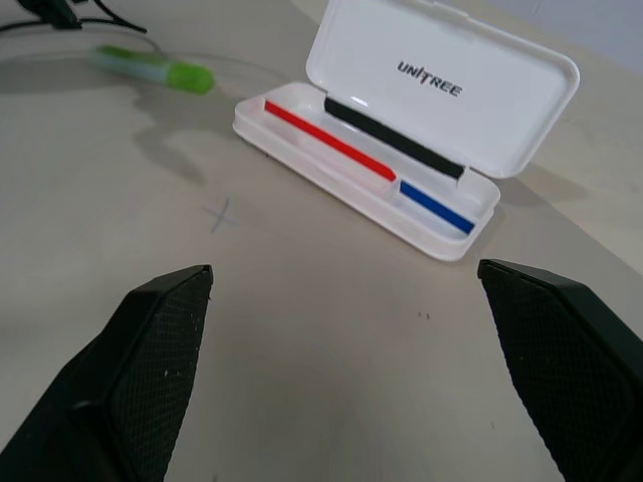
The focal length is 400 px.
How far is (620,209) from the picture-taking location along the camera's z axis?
0.32m

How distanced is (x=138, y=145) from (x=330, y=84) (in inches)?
6.46

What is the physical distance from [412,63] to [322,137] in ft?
0.29

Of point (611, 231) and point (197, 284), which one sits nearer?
point (197, 284)

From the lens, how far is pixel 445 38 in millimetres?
288

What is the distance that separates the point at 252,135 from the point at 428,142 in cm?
13.8

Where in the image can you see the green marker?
[154, 68]

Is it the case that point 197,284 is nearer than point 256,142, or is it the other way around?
point 197,284

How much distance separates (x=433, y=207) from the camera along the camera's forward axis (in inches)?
11.06

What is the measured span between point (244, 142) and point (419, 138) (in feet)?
0.46

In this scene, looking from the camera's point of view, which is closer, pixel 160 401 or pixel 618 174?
pixel 160 401

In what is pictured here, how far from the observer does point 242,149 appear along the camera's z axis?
0.992 ft

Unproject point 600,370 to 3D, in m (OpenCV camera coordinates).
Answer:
(0.044, 0.020, 0.061)

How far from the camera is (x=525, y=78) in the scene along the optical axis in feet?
0.89

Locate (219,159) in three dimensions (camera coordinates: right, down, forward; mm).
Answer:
(-71, -60, 289)

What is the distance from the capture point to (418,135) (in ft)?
1.05

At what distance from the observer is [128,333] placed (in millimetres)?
64

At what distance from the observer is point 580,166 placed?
36.3cm
